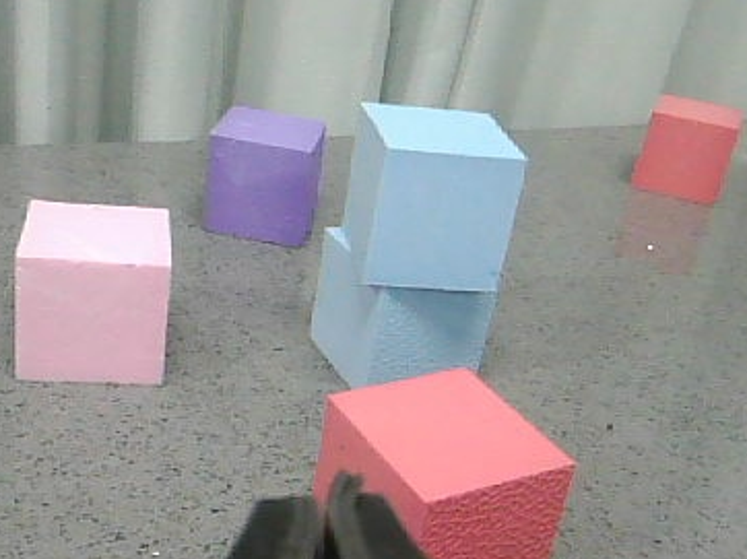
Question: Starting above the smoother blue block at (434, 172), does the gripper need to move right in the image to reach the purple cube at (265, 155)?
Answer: no

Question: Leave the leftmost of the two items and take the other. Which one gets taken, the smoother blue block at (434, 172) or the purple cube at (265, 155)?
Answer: the smoother blue block

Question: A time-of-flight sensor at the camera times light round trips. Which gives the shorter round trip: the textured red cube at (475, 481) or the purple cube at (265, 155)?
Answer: the textured red cube

